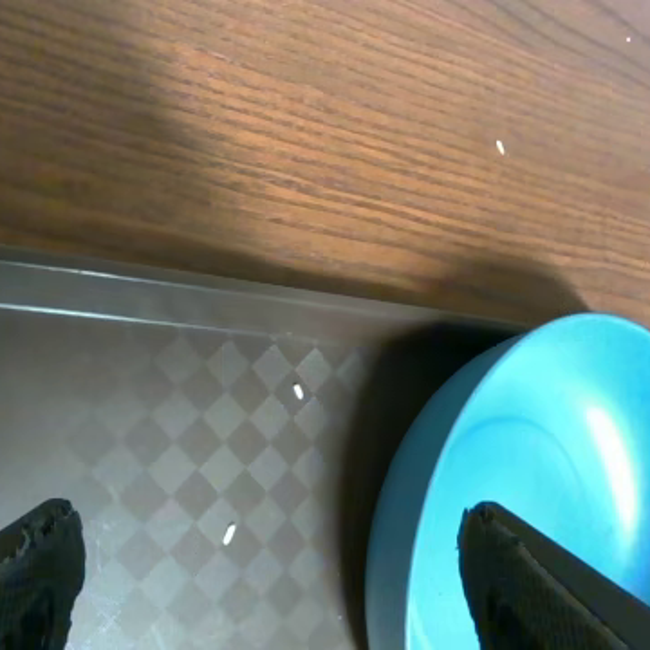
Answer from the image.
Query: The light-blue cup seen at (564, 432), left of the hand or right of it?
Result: Right
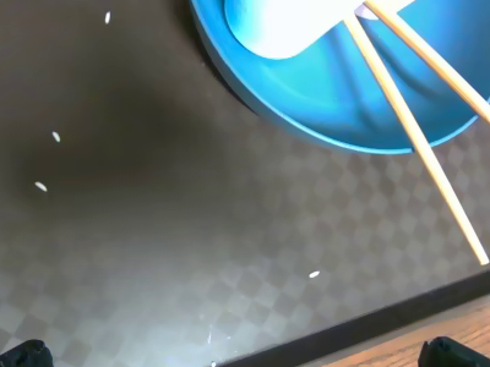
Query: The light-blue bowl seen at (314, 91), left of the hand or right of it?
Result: Right
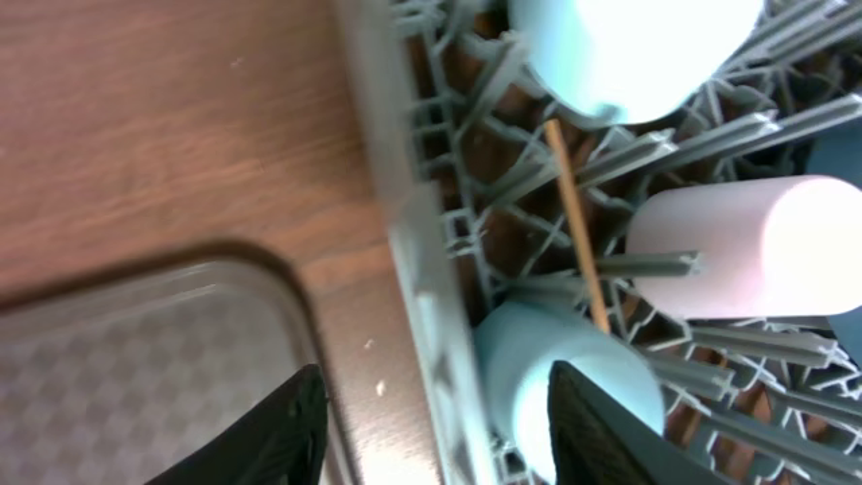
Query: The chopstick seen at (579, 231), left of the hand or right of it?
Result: Right
